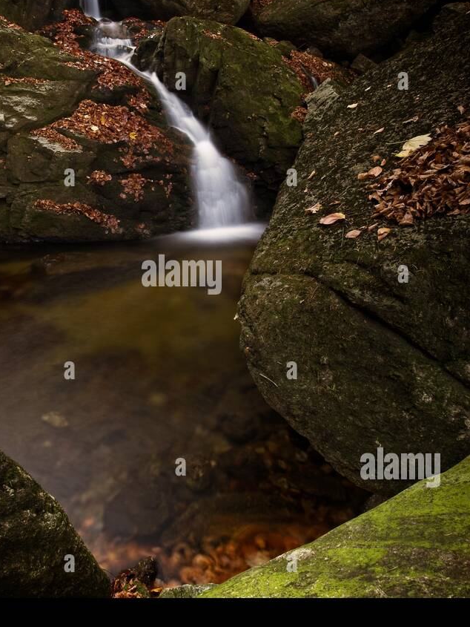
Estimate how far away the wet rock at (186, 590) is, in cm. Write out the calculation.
Opposite edges: (159, 591), (210, 590)
Actual size ~ 35.6 cm
Size in the image = sqrt((210 - 159)**2 + (591 - 590)**2) = 51 px
Focal length ~ 400 px
Distance from the camera = focal length * actual size / size in the image = 400 * 35.6 / 51 = 279.2 cm
